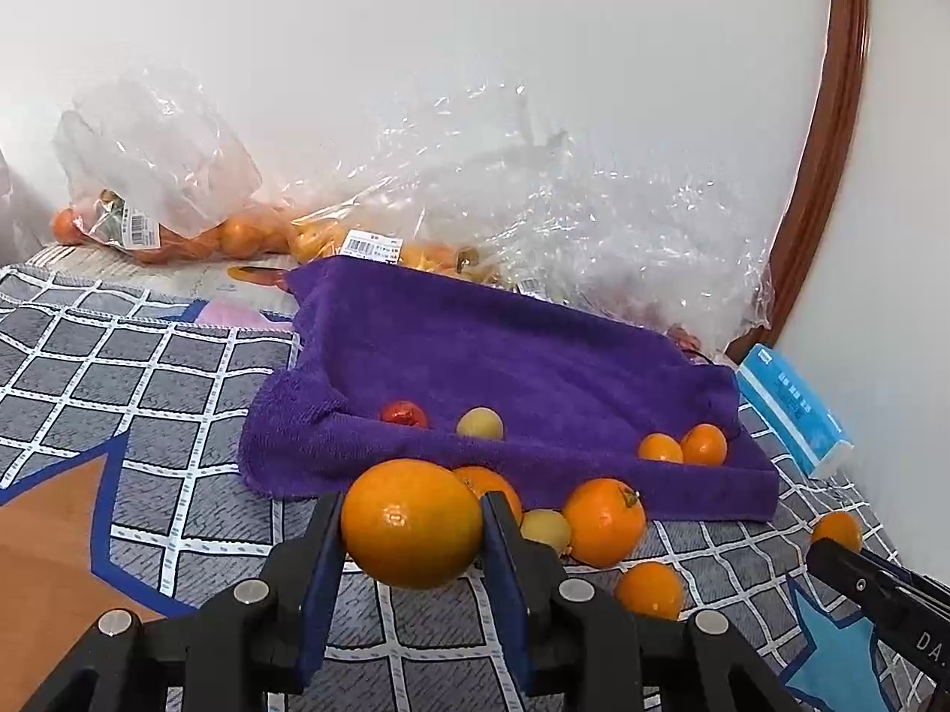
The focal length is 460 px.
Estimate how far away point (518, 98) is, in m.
0.344
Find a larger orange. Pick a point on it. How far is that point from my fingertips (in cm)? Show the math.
Where the fingertips would meet: pixel (410, 507), depth ≈ 13.1 cm
Larger orange: pixel (408, 517), depth ≈ 10.0 cm
Ahead = object depth − fingertip depth = 10.0 − 13.1 = -3.1 cm
Right of the fingertips ≈ 0.0 cm
Down from the fingertips ≈ -0.6 cm
Distance = √(ahead² + right² + down²) = √((-3.1)² + 0.0² + (-0.6)²) = 3.2 cm
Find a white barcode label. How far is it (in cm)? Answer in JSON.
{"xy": [371, 245], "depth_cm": 39.7}
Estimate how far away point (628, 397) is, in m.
0.346
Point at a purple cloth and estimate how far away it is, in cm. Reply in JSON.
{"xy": [575, 384], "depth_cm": 34.4}
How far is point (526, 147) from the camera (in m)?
0.442
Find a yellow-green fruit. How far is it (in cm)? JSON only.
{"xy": [546, 527], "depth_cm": 18.7}
